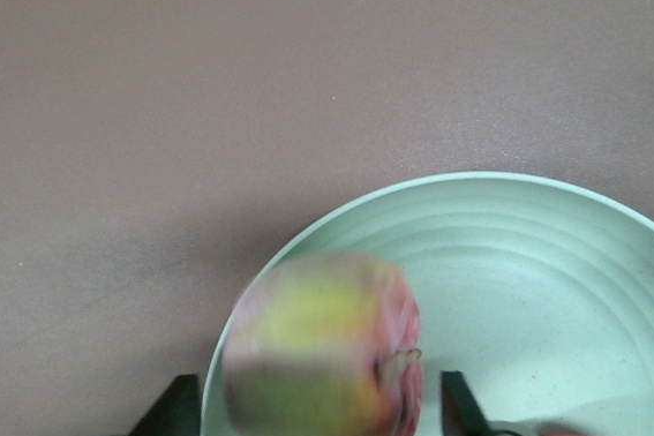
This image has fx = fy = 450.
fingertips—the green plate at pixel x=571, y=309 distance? Approx. 0.110 metres
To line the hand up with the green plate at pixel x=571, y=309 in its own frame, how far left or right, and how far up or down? Right: 0.105 metres; up: 0.020 metres
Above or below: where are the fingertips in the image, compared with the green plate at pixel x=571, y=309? Below
